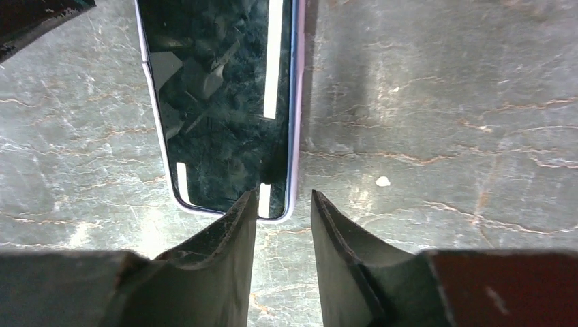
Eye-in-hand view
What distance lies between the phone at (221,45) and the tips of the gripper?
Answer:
0.080 m
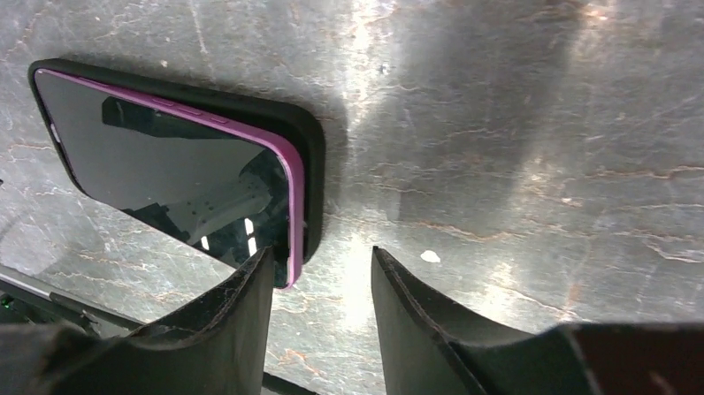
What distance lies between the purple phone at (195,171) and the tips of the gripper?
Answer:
0.064 m
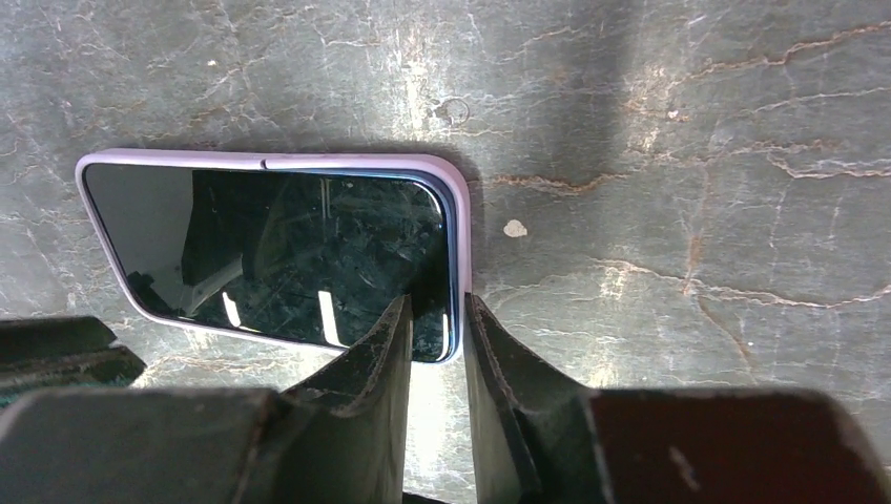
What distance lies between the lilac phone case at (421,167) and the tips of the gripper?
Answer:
0.046 m
